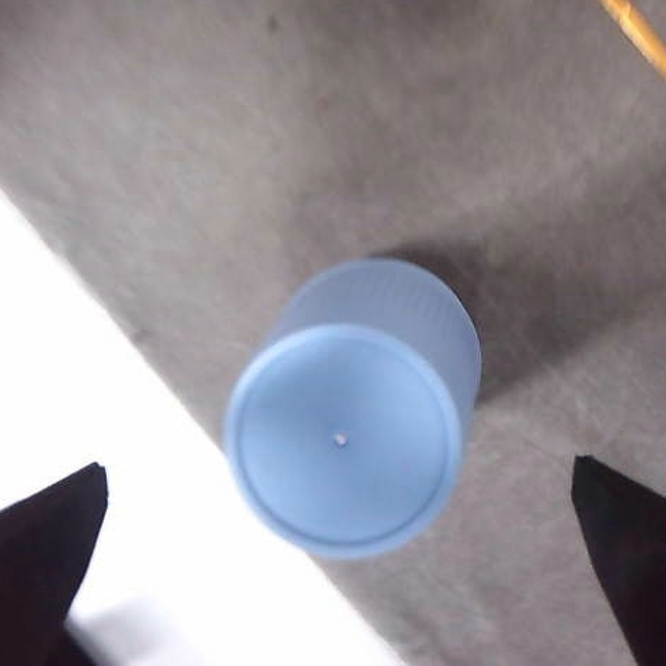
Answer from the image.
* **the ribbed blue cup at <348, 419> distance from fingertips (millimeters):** 28
